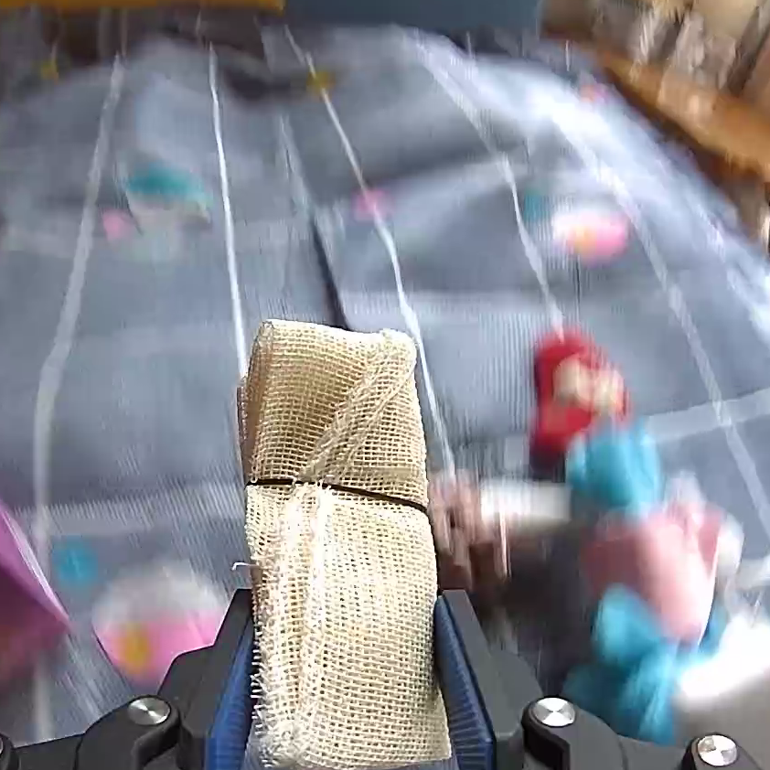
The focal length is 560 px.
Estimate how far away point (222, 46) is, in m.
0.507
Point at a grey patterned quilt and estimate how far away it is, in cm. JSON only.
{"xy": [69, 230], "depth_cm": 33.3}
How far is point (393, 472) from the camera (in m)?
0.130
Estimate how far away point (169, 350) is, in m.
0.292
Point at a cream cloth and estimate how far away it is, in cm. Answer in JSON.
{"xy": [338, 536], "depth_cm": 11.6}
